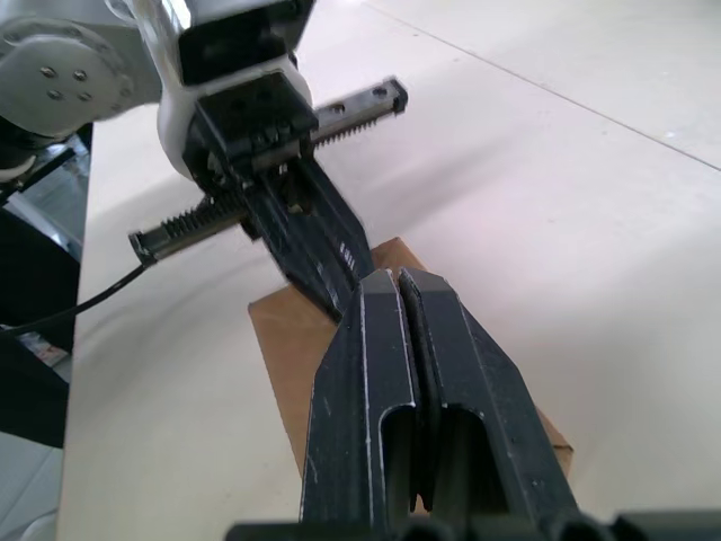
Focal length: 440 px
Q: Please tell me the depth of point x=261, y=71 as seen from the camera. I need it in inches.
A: Somewhere near 5.6 inches.
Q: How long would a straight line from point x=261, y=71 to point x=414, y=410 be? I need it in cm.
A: That's roughly 12.3 centimetres.
